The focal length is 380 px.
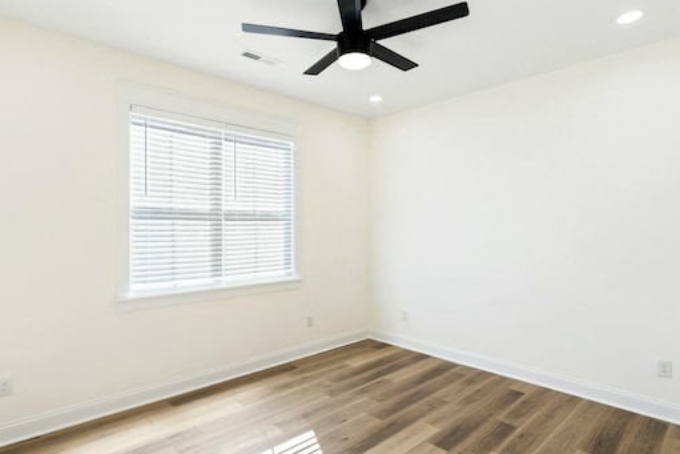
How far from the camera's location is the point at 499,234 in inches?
143

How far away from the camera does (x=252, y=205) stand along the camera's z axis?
372cm

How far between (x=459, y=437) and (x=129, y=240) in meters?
2.79

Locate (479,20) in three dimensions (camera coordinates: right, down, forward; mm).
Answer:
(917, -1353, 2488)

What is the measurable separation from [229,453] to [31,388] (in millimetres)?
1420

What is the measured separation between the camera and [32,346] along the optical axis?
100.0 inches

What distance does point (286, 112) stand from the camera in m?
3.97

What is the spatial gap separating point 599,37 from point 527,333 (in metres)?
2.43

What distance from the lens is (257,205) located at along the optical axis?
148 inches

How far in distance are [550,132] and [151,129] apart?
11.1ft

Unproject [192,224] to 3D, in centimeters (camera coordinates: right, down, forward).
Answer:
(-129, -2, 331)

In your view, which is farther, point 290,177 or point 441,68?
point 290,177

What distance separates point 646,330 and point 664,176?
1146 millimetres

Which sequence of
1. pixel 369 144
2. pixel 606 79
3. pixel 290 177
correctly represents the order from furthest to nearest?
pixel 369 144, pixel 290 177, pixel 606 79

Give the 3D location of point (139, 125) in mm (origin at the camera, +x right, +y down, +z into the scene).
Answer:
(-1598, -804, 3027)

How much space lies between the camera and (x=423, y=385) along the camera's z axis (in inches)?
132

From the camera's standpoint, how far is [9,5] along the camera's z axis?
7.64 ft

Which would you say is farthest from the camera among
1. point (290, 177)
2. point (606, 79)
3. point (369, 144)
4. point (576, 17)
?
point (369, 144)

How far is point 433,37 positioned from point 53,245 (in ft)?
9.91

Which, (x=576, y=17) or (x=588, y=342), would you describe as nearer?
(x=576, y=17)

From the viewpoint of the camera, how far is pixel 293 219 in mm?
4034

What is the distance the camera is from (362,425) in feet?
8.72

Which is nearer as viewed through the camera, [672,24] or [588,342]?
[672,24]
